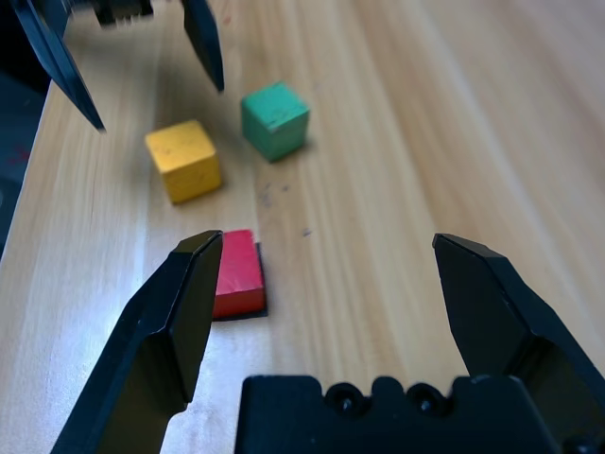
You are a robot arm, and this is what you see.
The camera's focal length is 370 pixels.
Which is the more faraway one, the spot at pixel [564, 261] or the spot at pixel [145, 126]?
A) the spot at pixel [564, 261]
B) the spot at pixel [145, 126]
B
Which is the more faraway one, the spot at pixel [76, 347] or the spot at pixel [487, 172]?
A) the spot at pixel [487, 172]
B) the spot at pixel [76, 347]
A
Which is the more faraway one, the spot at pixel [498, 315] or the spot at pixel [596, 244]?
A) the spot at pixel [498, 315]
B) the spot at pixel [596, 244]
B
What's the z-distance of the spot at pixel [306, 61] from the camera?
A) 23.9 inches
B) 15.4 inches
B
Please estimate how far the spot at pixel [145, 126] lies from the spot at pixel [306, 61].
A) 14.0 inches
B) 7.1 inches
B
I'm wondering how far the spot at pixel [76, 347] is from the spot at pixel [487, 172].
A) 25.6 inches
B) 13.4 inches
B
